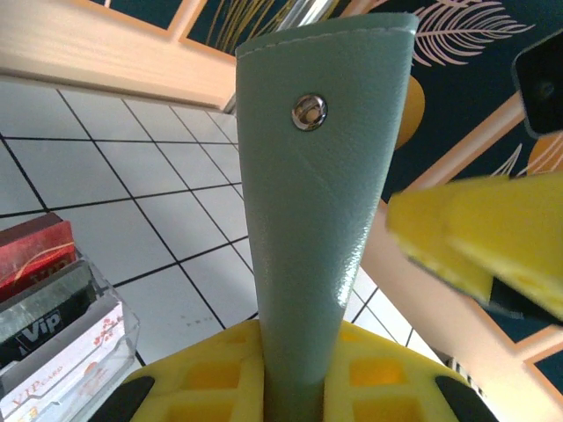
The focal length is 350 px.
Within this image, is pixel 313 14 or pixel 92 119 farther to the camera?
pixel 313 14

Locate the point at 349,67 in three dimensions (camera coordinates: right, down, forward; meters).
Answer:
(0.011, -0.023, 0.056)

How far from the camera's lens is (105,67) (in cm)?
53.5

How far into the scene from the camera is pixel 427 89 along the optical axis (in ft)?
2.172

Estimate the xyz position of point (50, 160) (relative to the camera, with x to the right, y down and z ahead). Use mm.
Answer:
(-254, -58, 381)

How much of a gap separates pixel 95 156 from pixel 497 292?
1.452ft

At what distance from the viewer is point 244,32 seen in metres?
0.685

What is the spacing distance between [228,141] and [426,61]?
410 millimetres

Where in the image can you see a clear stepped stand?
(130, 327)

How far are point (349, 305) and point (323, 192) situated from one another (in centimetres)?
55.7

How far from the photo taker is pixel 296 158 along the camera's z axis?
60 mm

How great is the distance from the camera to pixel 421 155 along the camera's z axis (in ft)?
2.242

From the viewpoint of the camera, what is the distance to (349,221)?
6.1cm

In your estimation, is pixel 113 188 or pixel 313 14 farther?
pixel 313 14

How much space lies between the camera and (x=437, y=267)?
5.82 inches

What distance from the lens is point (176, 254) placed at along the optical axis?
41.0cm

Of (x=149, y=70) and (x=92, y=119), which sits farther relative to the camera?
(x=149, y=70)

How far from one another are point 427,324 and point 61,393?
672 millimetres
